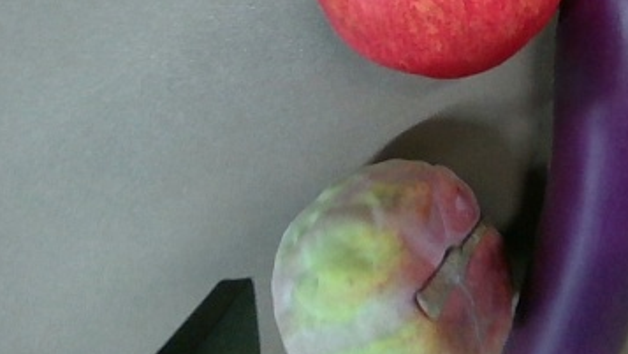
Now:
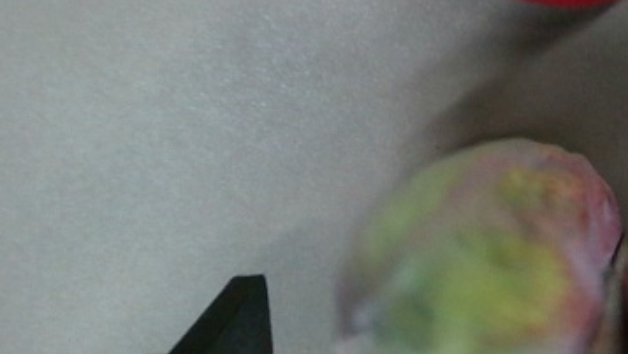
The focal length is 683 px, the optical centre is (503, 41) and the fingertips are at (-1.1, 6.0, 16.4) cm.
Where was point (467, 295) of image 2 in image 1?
[339, 267]
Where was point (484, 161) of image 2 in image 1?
[366, 175]
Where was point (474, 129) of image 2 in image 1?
[380, 138]
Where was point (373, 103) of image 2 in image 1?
[303, 119]
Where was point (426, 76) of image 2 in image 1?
[343, 102]
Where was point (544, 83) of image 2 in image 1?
[432, 110]
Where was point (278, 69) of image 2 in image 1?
[234, 87]
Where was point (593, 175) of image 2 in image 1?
[448, 178]
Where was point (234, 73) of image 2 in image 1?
[199, 88]
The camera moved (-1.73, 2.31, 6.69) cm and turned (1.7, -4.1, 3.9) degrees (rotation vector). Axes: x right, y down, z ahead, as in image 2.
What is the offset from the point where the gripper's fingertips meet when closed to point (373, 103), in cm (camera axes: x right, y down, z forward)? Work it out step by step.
Match in image 1: (303, 119)
Lens distortion: small
Without the rotation = (303, 119) rotated by (-1.7, 4.1, -3.9) degrees = (361, 150)
Shift in y = 150 - 103 = 47 px
Pixels from centre = 150 - 41 = 109 px
Depth = (focal length * move down - pixels from centre * move ahead) / shift = (683 * 2.31 - 109 * 6.69) / 47 = (1577.73 - 729.21) / 47 = 848.52 / 47 = 18.1 cm
Right of the camera = (x - centre x) * depth / focal length = (373 - 503) * 18.1 / 683 = -3.4 cm
Down from the camera = (y - centre y) * depth / focal length = (103 - 41) * 18.1 / 683 = 1.6 cm
Offset = (right, down, depth) - fingertips = (-3.4, 1.6, 18.1) - (-1.1, 6.0, 16.4) = (-2.3, -4.4, 1.7) cm
Between the fingers? no
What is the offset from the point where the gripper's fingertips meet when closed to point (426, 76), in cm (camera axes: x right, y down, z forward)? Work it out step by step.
Match in image 1: (343, 102)
Lens distortion: small
Without the rotation = (343, 102) rotated by (-1.7, 4.1, -3.9) degrees = (398, 130)
Shift in y = 130 - 76 = 54 px
Pixels from centre = 130 - 41 = 89 px
Depth = (focal length * move down - pixels from centre * move ahead) / shift = (683 * 2.31 - 89 * 6.69) / 54 = (1577.73 - 595.41) / 54 = 982.32 / 54 = 18.2 cm
Right of the camera = (x - centre x) * depth / focal length = (426 - 503) * 18.2 / 683 = -2.1 cm
Down from the camera = (y - centre y) * depth / focal length = (76 - 41) * 18.2 / 683 = 0.9 cm
Offset = (right, down, depth) - fingertips = (-2.1, 0.9, 18.2) - (-1.1, 6.0, 16.4) = (-1.0, -5.1, 1.8) cm
Between the fingers? no
